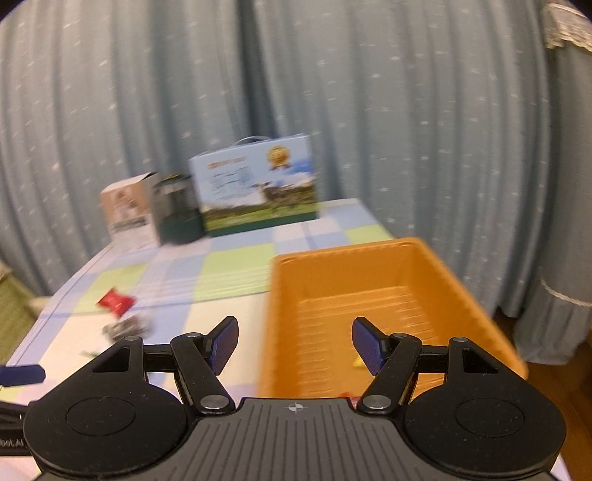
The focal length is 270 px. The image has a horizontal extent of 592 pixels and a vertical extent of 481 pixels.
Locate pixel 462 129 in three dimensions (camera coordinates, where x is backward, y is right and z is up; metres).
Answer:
(-0.796, 0.607, 0.460)

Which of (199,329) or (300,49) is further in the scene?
(300,49)

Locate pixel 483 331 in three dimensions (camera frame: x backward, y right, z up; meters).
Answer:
(-0.203, 0.171, -0.069)

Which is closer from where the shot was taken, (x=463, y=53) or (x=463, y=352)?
(x=463, y=352)

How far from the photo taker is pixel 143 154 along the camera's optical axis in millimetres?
751

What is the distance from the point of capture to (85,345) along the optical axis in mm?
345

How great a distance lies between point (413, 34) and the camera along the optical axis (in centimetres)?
62.8

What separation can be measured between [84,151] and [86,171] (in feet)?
0.246

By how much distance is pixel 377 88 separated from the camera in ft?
2.308

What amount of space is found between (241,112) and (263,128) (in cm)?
10.3

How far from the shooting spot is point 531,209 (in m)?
0.874

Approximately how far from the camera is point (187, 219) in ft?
2.081

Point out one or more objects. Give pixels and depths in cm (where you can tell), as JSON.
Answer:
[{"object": "tray", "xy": [344, 253], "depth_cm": 37.9}, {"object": "yellow candy", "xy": [357, 363]}]

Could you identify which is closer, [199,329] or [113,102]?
[199,329]

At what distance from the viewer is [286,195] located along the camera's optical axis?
63.7 centimetres

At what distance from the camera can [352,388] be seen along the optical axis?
254mm

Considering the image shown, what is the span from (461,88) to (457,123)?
0.447ft

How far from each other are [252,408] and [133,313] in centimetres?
45.9
